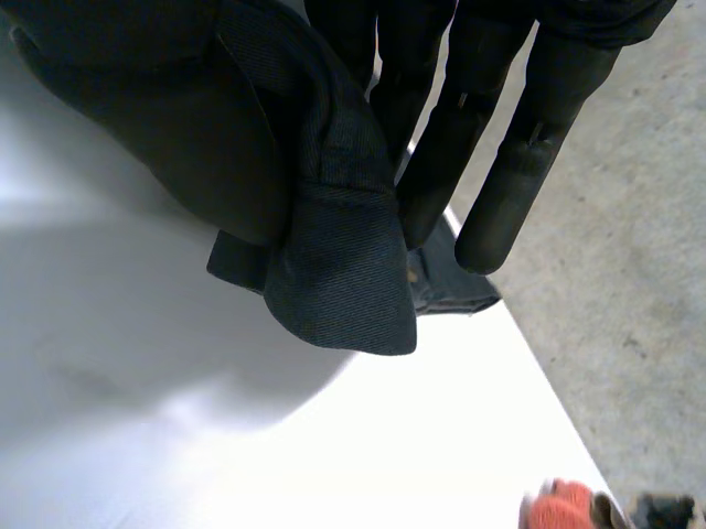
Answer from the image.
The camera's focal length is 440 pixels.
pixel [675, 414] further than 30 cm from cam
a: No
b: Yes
b
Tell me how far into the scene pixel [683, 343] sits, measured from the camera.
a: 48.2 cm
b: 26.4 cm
a
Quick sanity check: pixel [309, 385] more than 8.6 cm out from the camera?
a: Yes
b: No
a
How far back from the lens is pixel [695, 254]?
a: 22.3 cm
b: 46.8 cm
b
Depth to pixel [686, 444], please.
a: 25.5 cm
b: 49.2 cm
b
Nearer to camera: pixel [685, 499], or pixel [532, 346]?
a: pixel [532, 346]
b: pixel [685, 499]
b
